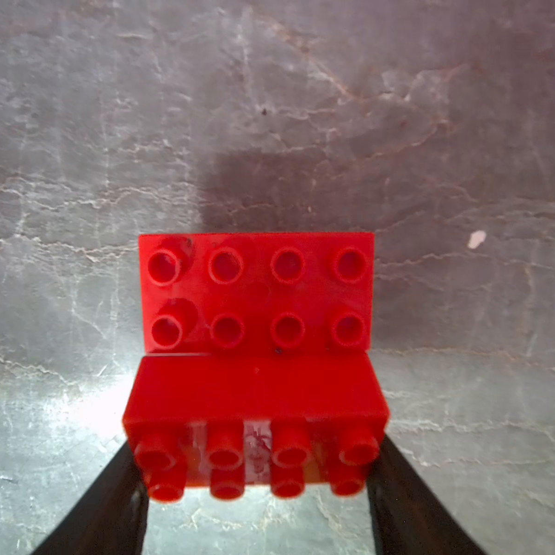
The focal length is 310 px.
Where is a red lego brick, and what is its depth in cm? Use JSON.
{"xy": [250, 293], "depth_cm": 8.3}
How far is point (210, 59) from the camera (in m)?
0.11
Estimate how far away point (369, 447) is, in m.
0.08
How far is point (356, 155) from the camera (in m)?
0.12
